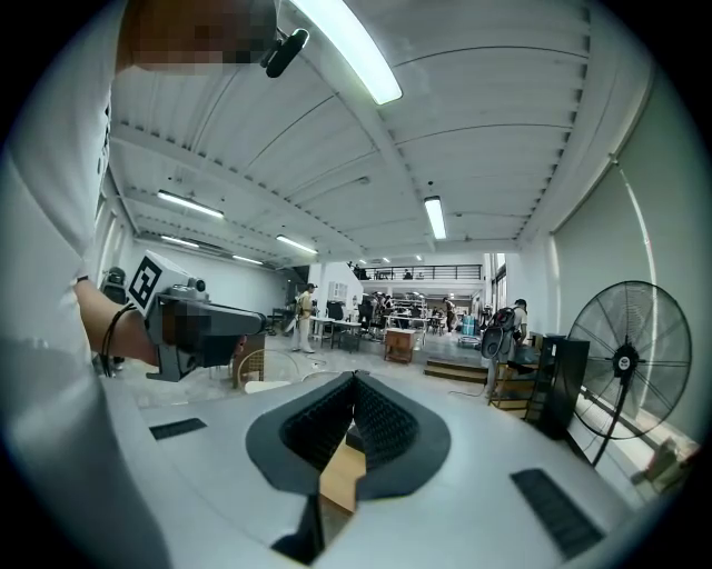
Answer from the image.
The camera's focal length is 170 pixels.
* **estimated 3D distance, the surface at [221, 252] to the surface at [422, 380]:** 6.53 metres
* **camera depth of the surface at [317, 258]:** 5.39 metres
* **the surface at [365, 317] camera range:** 4.98 metres
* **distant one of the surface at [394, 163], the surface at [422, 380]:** the surface at [422, 380]
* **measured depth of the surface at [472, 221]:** 2.58 metres
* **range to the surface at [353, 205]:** 2.64 metres
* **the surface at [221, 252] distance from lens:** 4.55 metres
